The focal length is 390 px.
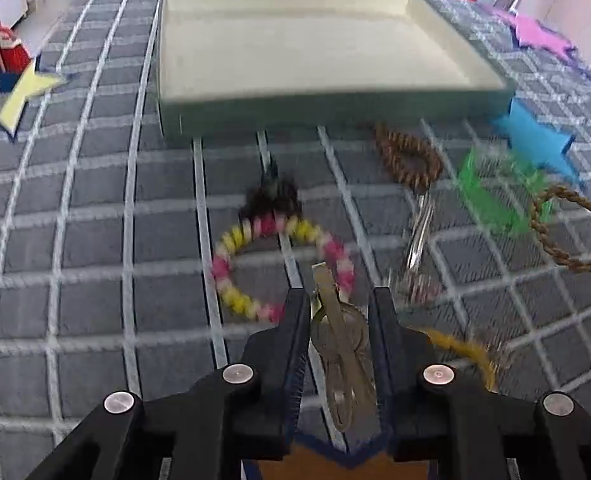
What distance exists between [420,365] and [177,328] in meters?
0.13

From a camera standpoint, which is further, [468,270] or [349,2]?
[349,2]

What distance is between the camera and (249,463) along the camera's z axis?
0.496 feet

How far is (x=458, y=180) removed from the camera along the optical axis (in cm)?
25.7

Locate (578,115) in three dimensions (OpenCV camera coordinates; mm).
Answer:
(325, -138, 349)

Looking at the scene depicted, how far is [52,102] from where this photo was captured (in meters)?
0.25

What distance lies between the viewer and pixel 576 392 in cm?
17.7

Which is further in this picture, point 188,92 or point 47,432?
point 188,92

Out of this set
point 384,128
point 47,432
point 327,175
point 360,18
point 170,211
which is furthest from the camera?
point 360,18

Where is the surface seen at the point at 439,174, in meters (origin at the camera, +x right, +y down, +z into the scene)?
(0.096, -0.043, 0.245)

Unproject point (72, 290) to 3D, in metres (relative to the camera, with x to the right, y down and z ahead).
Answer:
(-0.118, 0.029, 0.181)

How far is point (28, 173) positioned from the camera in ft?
0.71

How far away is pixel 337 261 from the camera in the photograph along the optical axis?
20.7 cm

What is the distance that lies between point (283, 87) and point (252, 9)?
0.468ft

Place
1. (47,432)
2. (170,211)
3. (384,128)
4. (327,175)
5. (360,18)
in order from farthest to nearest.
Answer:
1. (360,18)
2. (384,128)
3. (327,175)
4. (170,211)
5. (47,432)

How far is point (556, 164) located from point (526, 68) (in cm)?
18.1

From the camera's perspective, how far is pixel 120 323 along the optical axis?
0.18m

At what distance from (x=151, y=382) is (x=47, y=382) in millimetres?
56

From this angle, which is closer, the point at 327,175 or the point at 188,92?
the point at 327,175

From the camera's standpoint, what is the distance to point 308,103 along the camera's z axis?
0.24m

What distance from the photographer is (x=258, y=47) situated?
1.018 ft

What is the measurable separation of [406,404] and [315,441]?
105 mm

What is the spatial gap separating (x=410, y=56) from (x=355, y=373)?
32.9 cm
